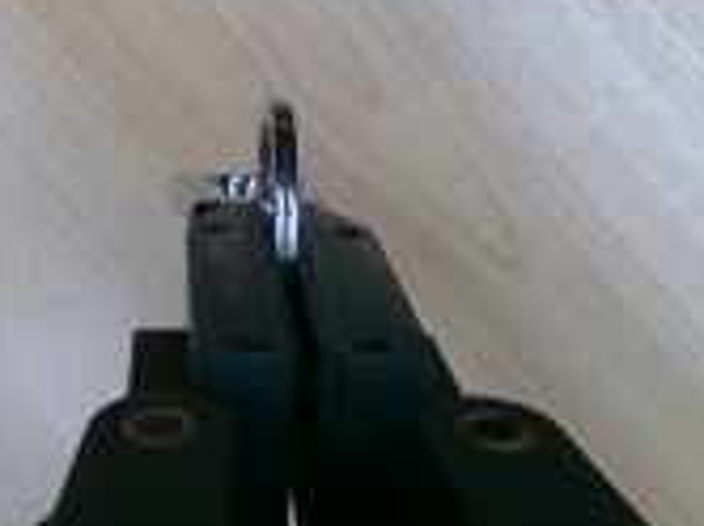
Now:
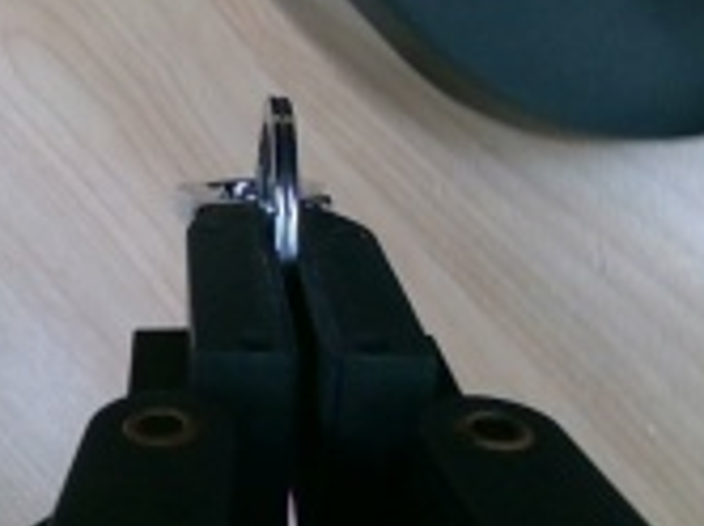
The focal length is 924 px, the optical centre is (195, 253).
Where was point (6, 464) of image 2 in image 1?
[75, 280]
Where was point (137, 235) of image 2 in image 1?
out of view
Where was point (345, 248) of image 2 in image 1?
on the gripper
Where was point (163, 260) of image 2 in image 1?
[265, 23]
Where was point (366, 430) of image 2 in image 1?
on the gripper
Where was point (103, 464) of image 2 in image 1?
on the gripper
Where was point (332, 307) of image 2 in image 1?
on the gripper
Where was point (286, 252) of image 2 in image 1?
on the gripper
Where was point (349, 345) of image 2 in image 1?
on the gripper
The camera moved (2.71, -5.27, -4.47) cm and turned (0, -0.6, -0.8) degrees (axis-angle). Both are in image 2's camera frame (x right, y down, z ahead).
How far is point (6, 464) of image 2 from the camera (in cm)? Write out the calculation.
In image 1: (75, 280)
Lens distortion: small
Corrected for the turn = (75, 280) rotated by (0, 0.6, 0.8) degrees = (84, 278)
Shift in y = 278 - 464 = -186 px
Pixels from centre = 278 - 253 = 25 px
Depth = (focal length × move down - pixels from centre × move ahead) / shift = (924 × (-5.27) - 25 × (-4.47)) / (-186) = (-4869.48 - (-111.75)) / (-186) = -4757.73 / (-186) = 25.6 cm
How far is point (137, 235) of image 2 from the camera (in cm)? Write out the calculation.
In image 1: out of view, so can't triangulate
Depth by eye ≈ 24.8 cm
